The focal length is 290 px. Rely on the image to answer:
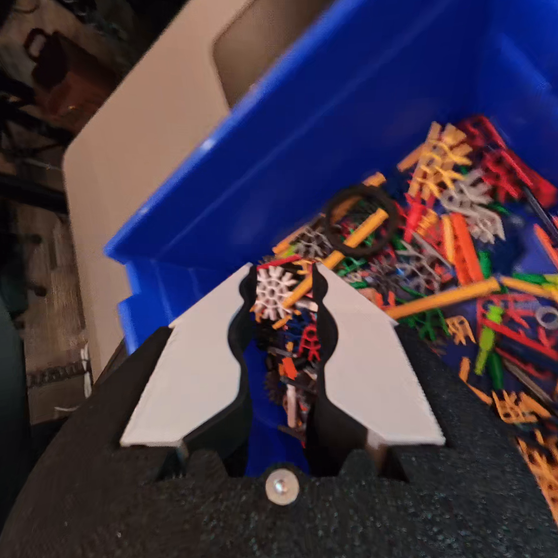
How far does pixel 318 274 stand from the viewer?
0.124 m

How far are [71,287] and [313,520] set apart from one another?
2.239 meters

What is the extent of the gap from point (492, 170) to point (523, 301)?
0.223ft

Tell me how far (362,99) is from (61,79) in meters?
2.125

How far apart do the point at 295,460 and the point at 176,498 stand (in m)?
0.156

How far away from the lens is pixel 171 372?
0.254 ft

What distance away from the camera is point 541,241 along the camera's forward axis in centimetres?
14.3

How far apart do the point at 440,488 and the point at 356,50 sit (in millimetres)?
143

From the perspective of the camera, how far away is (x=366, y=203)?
0.187m

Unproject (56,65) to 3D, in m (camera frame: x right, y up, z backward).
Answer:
(-1.149, 1.091, -1.653)

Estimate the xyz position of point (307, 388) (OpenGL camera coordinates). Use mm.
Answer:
(18, -70, -180)

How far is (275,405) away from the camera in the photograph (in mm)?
193

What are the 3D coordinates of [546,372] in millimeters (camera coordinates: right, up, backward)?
(129, -46, -134)

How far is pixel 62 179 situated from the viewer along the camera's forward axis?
6.478 feet

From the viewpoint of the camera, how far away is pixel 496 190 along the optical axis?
0.150 meters

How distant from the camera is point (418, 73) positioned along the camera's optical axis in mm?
136

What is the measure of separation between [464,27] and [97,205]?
1.258 feet

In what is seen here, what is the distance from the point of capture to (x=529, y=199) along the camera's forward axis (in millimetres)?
144
